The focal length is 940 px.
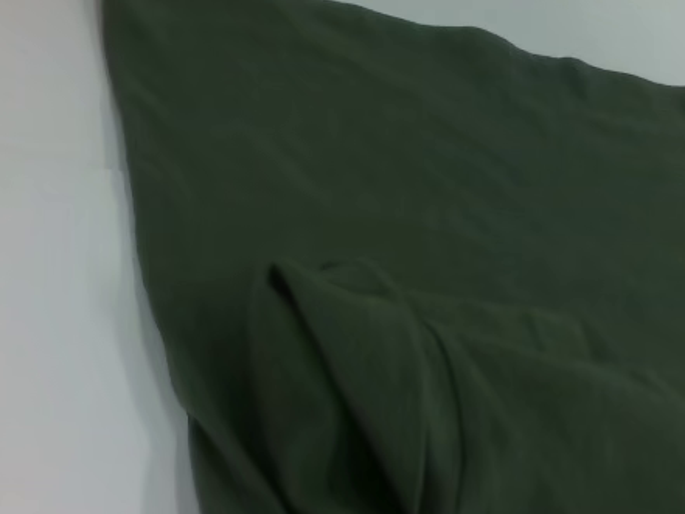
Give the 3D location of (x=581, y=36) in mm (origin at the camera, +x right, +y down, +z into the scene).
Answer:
(145, -134, 589)

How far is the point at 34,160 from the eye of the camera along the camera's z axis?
12.01 inches

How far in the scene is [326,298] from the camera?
0.284m

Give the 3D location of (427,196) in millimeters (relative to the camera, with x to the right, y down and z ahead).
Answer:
(33, -24, 371)

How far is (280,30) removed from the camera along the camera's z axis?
43.1cm

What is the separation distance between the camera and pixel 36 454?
8.70 inches

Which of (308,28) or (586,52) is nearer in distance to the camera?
(308,28)

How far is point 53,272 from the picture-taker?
0.269m

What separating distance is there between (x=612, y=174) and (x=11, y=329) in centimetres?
29.9

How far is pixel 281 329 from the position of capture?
274 mm

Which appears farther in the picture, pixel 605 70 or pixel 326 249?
pixel 605 70

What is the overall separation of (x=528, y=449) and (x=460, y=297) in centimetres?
6.5

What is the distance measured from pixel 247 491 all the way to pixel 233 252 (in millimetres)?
94

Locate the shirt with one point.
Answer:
[479,300]

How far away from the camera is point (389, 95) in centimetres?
42.5

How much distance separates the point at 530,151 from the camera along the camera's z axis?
1.430ft

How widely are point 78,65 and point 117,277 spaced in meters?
0.116

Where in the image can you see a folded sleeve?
(370, 378)

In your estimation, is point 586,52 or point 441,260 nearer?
point 441,260
